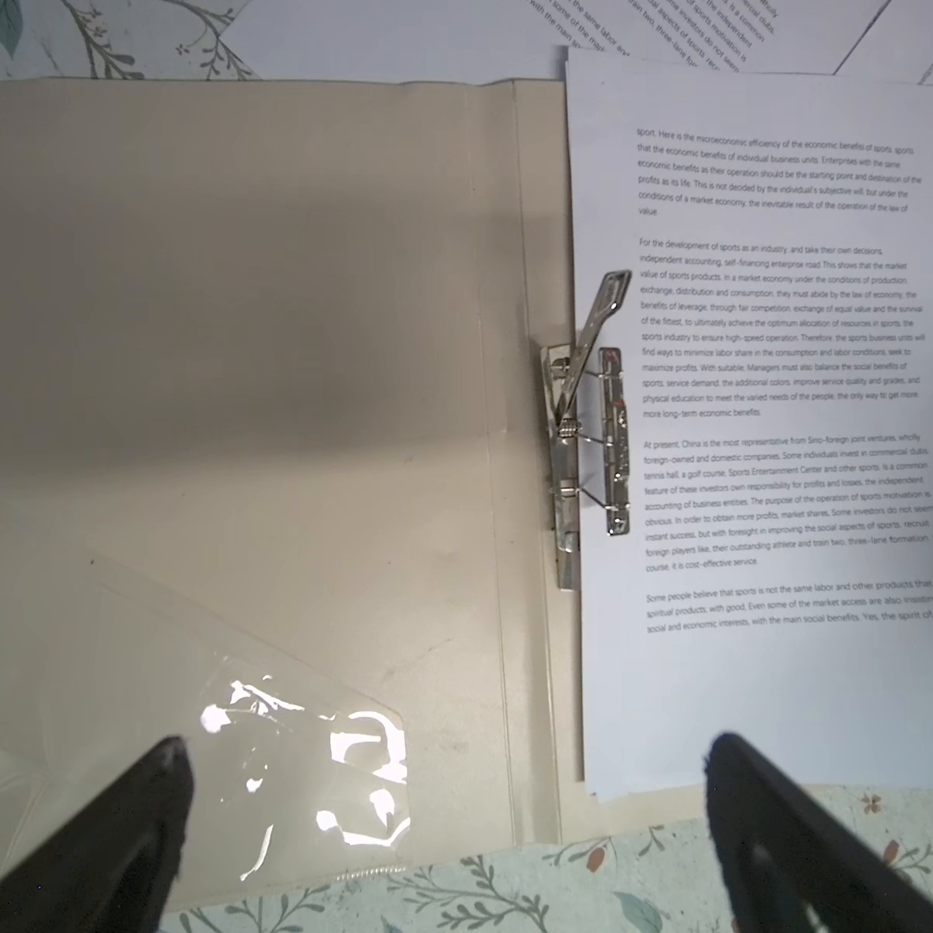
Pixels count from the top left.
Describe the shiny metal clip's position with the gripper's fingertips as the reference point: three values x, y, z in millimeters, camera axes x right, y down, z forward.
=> (51, -94, 134)
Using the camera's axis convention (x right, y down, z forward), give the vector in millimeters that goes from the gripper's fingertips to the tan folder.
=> (-94, -111, 116)
